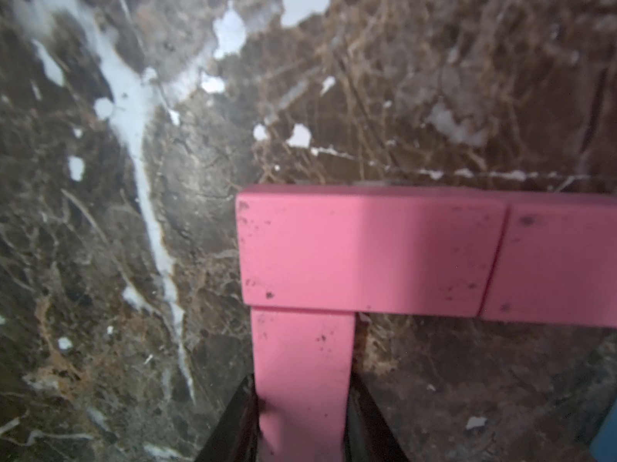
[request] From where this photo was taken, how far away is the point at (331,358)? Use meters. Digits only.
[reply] 0.076
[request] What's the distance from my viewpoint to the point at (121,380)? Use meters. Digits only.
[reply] 0.099
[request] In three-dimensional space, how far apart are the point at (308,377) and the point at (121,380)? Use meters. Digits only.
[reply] 0.078
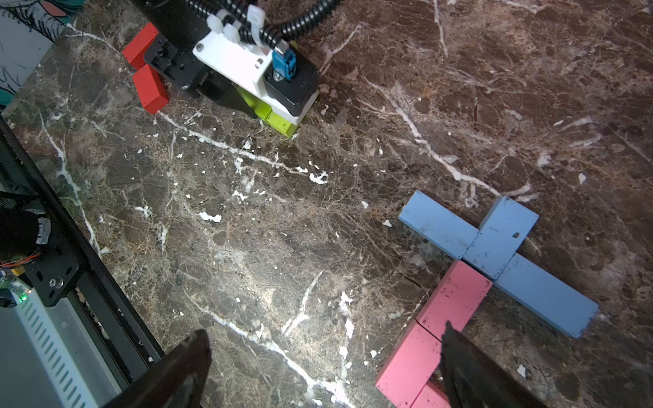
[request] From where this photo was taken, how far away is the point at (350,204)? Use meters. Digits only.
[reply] 0.236
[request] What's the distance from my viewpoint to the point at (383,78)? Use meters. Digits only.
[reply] 0.252
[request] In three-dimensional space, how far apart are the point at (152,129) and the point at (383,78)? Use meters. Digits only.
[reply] 0.311
